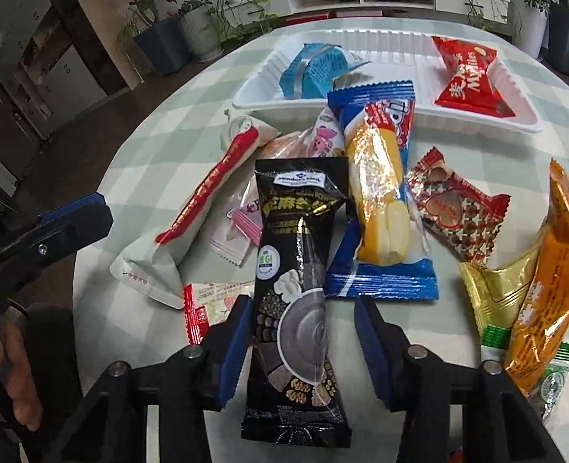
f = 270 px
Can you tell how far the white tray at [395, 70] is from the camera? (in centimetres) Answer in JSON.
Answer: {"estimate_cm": 23.1}
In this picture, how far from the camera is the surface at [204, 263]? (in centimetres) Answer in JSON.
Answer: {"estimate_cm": 16.8}
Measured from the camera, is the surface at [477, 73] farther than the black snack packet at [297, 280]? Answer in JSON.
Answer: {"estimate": true}
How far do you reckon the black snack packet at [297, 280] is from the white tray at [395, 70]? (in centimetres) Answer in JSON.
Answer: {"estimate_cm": 25.9}
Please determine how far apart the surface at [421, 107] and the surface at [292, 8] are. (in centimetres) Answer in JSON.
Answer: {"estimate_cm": 191.3}
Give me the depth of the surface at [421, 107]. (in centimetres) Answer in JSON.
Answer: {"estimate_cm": 15.0}
